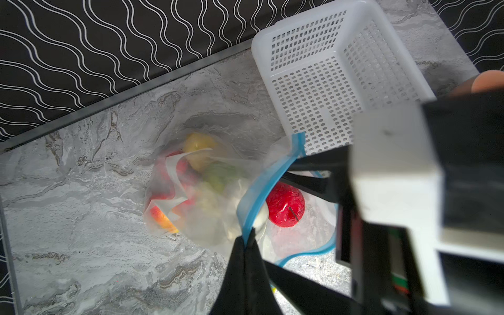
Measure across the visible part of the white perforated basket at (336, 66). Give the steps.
True span ~ 26.5 cm
Edges: (273, 104), (398, 37)
Apparent span = sqrt((398 - 273)**2 + (104 - 37)**2) = 142 px
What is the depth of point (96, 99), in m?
0.422
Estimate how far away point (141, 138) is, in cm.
39.2
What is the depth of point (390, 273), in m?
0.090
